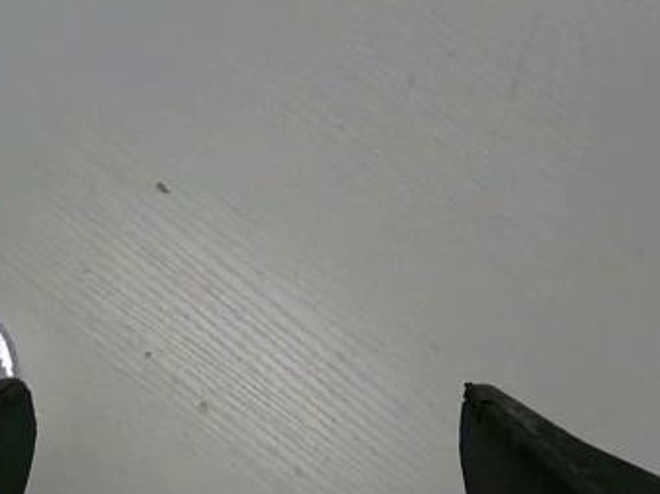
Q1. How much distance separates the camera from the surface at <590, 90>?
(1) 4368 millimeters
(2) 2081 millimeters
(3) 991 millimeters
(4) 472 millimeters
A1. 4

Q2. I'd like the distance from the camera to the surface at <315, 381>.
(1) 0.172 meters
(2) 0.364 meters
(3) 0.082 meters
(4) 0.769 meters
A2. 2

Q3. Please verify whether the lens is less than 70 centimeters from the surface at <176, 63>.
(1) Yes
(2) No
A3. 1

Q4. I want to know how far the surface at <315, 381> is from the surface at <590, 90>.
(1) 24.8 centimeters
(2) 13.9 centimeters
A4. 1

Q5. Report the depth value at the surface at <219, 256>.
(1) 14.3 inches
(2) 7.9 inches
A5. 1

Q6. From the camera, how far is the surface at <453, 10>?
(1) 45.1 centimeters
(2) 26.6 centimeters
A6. 1

